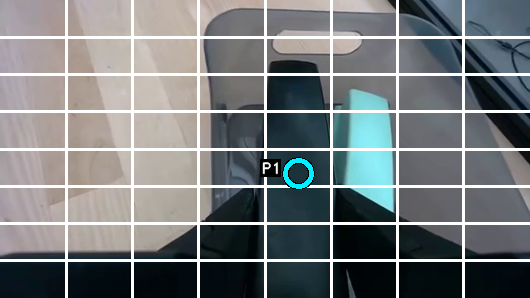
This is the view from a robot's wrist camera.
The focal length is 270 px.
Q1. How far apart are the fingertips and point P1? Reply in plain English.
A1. About 1.2 centimetres from point P1.

